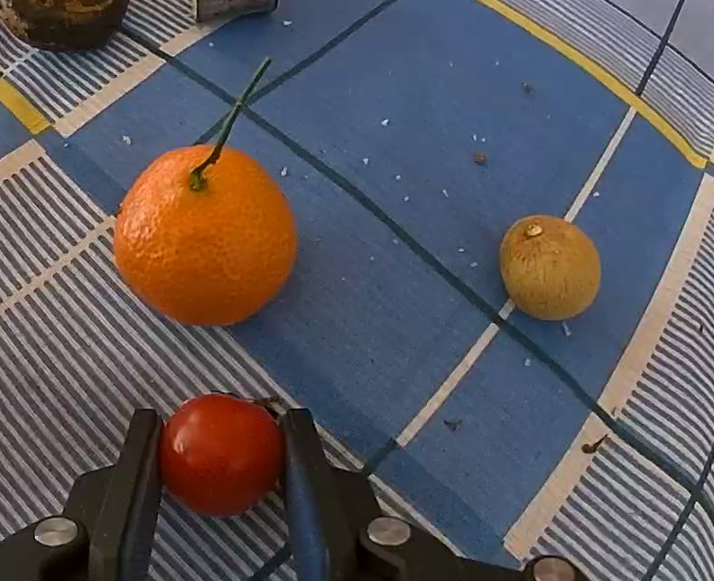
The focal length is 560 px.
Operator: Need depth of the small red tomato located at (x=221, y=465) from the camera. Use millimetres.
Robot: about 103 millimetres
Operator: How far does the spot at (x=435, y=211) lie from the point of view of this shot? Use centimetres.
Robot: about 15.4 centimetres
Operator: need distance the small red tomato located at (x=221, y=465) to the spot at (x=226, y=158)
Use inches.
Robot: about 2.5 inches
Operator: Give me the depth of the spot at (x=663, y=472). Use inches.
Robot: about 5.2 inches
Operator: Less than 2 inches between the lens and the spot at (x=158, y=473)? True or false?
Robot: false
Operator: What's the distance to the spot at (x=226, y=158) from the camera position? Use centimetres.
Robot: about 11.5 centimetres
